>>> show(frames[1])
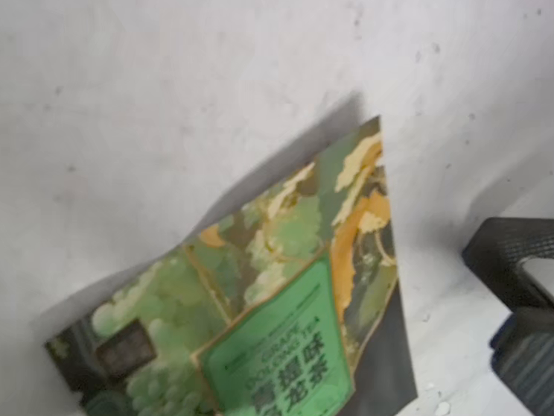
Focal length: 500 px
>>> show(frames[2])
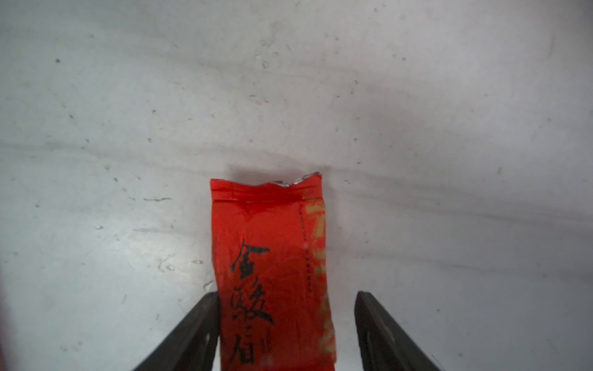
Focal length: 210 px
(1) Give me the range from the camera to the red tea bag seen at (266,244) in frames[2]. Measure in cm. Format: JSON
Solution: {"answer_cm": 8.8}
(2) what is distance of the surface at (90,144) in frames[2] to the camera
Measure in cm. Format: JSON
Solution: {"answer_cm": 10.1}
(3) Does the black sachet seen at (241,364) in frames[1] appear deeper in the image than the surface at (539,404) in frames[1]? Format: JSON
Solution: {"answer": false}
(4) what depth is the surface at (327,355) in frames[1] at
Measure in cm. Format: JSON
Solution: {"answer_cm": 12.8}
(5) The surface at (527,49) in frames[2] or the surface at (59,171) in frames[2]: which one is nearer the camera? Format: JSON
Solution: {"answer": "surface at (59,171) in frames[2]"}
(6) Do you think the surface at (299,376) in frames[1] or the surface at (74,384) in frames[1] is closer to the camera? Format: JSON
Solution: {"answer": "surface at (74,384) in frames[1]"}
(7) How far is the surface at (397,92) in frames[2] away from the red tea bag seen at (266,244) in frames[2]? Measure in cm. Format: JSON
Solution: {"answer_cm": 11.1}
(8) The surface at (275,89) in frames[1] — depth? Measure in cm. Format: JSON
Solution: {"answer_cm": 8.9}
